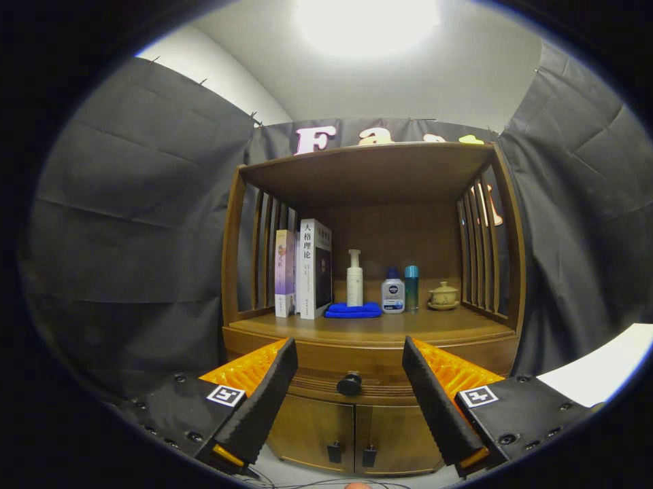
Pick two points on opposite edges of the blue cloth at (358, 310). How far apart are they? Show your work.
Actual span ≈ 12.6 cm
Edge pixels: (327, 310), (380, 310)
Span in pixels = 380 − 327 = 53 px
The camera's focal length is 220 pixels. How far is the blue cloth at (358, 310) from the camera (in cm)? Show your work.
Distance = focal length × actual span / span in pixels = 220 × 12.6 / 53 = 52.3 cm
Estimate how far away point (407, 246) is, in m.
0.68
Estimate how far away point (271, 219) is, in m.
0.59
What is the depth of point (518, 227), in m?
0.29
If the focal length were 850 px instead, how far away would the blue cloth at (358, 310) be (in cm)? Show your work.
Distance = focal length × actual span / span in pixels = 850 × 12.6 / 53 = 202.1 cm
